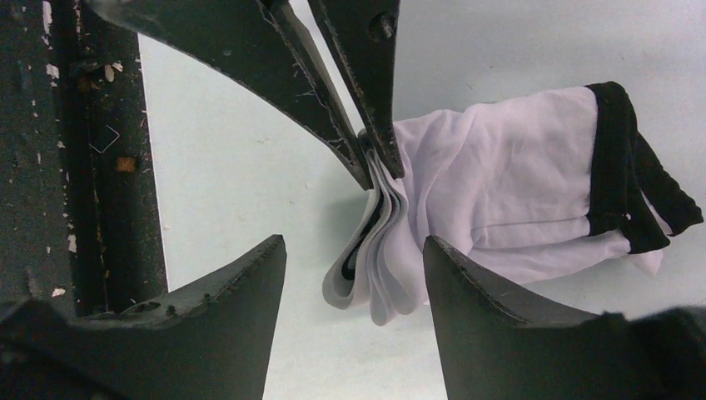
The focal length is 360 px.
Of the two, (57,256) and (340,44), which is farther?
(57,256)

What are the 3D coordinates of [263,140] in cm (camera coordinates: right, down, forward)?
(-4.6, -3.0, 17.8)

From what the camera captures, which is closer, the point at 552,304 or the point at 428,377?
the point at 552,304

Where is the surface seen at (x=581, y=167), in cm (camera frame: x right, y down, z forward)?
(11.8, -1.8, 18.5)

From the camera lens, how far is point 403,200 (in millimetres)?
148

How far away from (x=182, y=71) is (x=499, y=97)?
174 millimetres

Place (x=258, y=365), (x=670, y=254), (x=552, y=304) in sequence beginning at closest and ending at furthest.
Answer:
(x=552, y=304) → (x=258, y=365) → (x=670, y=254)

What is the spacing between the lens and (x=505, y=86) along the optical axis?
0.21 m

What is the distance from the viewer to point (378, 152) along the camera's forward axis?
133mm

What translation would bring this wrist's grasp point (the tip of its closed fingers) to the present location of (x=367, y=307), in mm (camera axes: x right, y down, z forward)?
(6, 37, 34)

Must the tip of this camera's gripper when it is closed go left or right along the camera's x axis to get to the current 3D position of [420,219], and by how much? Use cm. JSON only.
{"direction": "right", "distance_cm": 3.1}

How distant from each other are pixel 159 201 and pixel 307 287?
0.262 feet

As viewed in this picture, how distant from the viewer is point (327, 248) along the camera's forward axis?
18.1cm

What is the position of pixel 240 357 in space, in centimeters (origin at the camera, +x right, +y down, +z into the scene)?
(-3.0, 4.0, 9.3)

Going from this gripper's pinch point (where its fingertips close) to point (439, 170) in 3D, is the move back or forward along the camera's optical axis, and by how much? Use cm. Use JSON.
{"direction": "forward", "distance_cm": 2.1}

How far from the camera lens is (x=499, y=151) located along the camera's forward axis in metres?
0.18

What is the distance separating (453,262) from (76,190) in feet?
0.53

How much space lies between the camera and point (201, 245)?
167 mm

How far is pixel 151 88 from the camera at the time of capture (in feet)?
0.55

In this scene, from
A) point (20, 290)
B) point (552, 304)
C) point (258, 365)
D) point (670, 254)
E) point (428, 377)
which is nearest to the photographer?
point (552, 304)

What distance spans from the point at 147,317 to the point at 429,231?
13.1 cm

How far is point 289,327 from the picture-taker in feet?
0.57

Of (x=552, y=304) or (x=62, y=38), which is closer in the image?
(x=552, y=304)

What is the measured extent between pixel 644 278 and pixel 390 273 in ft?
0.62

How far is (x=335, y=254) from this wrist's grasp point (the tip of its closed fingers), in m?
0.04

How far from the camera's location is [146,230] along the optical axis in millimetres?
174

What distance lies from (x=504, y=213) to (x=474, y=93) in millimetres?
74
